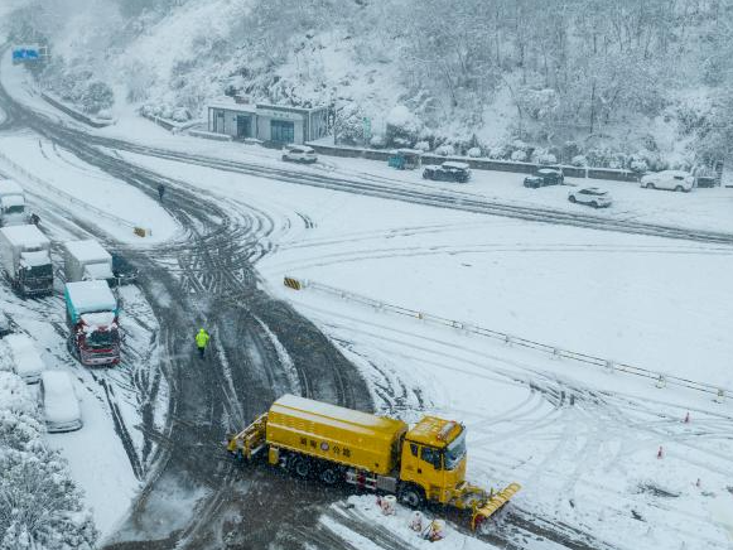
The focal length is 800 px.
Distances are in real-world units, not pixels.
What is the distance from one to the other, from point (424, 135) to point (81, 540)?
53380mm

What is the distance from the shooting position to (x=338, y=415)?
23148 mm

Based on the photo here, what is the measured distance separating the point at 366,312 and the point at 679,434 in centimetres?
1447

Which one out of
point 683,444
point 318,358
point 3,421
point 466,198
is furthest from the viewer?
point 466,198

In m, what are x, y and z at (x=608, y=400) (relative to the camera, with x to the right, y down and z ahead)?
(8.58, 4.43, 28.87)

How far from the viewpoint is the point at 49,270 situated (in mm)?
36767

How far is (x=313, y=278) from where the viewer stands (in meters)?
40.3

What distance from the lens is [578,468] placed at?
24.5m

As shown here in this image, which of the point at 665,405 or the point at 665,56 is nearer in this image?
the point at 665,405

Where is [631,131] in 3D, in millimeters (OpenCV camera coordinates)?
(20721, -11268, 62947)

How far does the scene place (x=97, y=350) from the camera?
1173 inches

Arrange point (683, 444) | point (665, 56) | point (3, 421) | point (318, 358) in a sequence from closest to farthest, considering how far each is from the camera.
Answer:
point (3, 421), point (683, 444), point (318, 358), point (665, 56)

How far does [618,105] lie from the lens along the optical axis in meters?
63.8

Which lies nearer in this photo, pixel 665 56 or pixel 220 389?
pixel 220 389

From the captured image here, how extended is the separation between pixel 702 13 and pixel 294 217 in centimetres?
4337

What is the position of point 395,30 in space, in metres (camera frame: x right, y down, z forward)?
(2.83, -23.98, 77.43)

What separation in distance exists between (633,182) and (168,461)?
1735 inches

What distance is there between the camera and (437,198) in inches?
2138

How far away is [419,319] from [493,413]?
325 inches

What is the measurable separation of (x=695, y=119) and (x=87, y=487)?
54144 mm

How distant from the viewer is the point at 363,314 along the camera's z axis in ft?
118

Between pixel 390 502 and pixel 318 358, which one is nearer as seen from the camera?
pixel 390 502

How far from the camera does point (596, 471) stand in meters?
24.4
